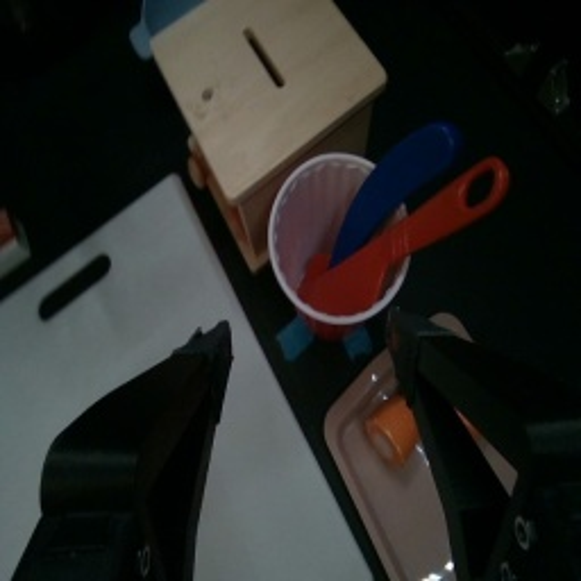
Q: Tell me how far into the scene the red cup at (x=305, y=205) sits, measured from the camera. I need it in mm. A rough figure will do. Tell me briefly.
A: I'd say 298 millimetres.
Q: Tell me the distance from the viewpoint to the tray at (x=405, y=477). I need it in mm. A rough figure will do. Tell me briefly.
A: 310 millimetres or so.
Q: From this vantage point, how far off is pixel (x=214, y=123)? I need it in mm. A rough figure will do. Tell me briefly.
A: Estimated at 293 millimetres.
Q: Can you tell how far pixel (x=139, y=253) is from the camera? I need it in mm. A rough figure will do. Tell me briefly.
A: The camera is 392 millimetres from pixel (x=139, y=253).
